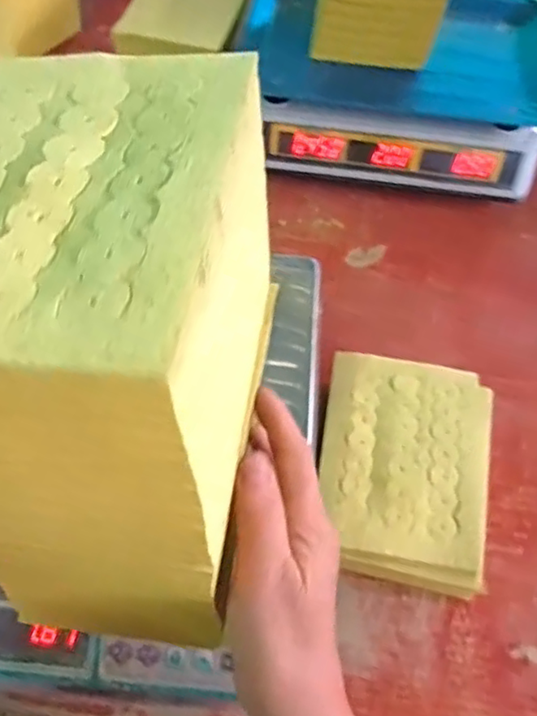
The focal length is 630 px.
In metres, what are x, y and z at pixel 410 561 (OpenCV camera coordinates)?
(0.096, 0.138, 0.424)

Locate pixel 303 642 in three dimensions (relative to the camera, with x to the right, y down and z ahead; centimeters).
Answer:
(1.6, 12.7, 27.9)

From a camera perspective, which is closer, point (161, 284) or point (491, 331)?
point (161, 284)

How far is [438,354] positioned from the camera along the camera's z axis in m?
0.589

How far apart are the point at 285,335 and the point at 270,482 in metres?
0.181

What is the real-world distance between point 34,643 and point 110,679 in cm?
5.4

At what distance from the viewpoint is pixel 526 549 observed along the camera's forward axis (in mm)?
490

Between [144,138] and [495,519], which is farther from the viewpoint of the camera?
[495,519]

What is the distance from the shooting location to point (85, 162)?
0.230 metres

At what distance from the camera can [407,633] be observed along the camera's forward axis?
45.5 centimetres

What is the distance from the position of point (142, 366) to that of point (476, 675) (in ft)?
1.284

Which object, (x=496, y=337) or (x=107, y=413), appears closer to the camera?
(x=107, y=413)

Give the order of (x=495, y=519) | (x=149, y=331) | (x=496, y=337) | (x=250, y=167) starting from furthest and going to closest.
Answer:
1. (x=496, y=337)
2. (x=495, y=519)
3. (x=250, y=167)
4. (x=149, y=331)

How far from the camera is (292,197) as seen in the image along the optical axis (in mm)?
684

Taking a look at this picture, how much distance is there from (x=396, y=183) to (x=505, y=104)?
0.129 metres

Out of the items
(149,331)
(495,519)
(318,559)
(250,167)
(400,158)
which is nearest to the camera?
(149,331)

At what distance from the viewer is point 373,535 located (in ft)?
1.403

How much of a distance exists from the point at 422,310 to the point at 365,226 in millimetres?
122

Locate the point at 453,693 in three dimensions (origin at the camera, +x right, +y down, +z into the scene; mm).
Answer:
(129, 233, 435)

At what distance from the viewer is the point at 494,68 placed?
25.24 inches

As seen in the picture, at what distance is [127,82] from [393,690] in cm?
41.3

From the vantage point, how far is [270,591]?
28.0 centimetres

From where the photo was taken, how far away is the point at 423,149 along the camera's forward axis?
2.112 ft
